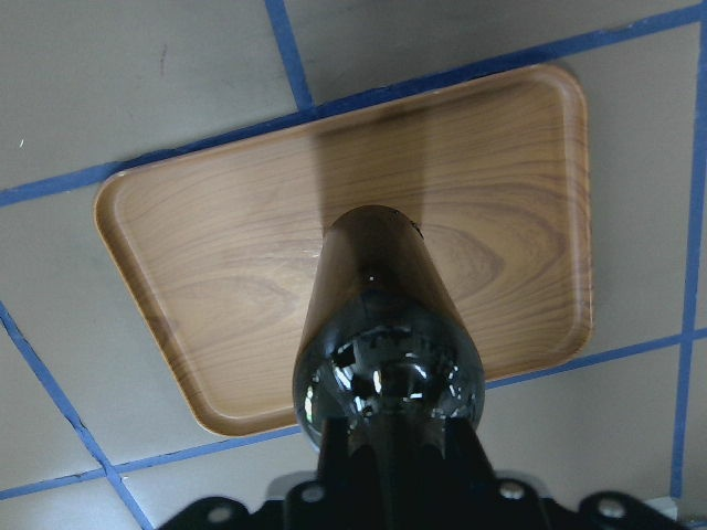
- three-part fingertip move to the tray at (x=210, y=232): Left 11.0 cm, up 6.0 cm, forward 18.5 cm
